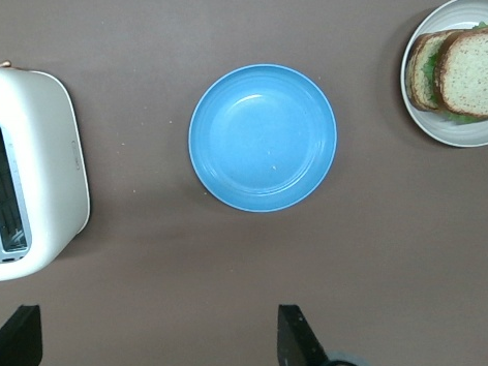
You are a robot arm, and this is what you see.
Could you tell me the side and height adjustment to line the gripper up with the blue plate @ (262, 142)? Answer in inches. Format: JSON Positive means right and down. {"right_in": 4.5, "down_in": -2.1}
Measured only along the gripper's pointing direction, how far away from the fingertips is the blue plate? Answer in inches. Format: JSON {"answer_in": 15.6}
